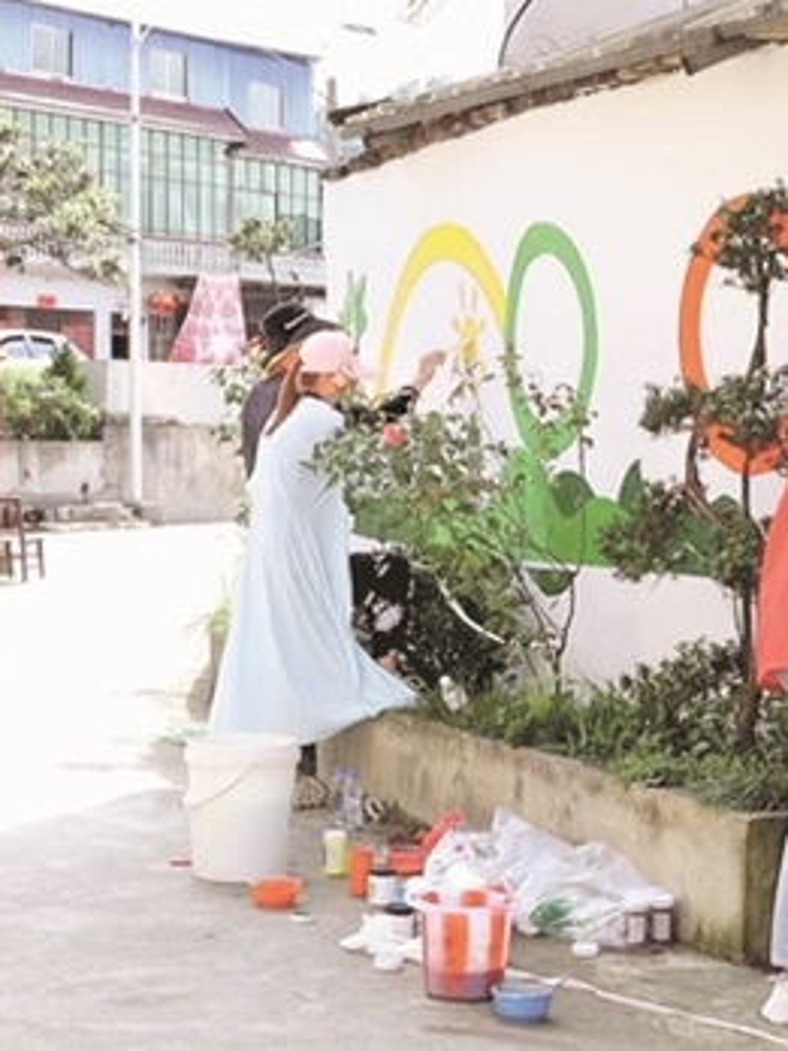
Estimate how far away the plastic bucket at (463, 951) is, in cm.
521.9
